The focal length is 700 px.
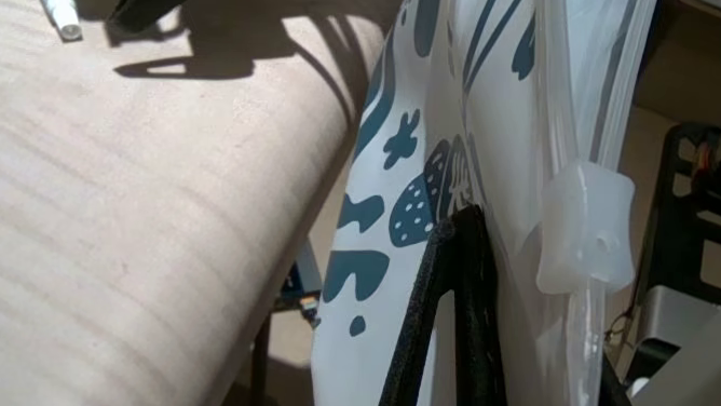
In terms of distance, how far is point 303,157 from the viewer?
1.115 ft

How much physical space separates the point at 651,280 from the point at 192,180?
0.388 m

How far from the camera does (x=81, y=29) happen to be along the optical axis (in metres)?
0.351

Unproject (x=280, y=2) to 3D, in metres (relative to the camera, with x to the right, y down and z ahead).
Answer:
(-0.041, -0.106, 0.388)

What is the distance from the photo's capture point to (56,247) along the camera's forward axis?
276 millimetres

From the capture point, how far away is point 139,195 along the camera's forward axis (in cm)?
29.7

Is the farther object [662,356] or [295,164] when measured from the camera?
[662,356]

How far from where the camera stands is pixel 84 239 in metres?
0.281

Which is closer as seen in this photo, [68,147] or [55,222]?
[55,222]

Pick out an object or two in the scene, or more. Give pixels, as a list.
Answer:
- zip slider (588, 225)

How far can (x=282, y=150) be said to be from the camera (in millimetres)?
331

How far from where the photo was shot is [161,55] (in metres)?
0.349

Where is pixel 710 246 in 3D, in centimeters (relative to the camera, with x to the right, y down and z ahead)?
(30.0, 3.7, 57.4)

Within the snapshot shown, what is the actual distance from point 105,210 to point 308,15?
158mm

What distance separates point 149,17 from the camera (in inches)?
12.76

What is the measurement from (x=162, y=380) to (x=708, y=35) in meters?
1.353

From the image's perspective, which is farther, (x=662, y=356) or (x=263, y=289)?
(x=662, y=356)

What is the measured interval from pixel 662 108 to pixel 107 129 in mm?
1423
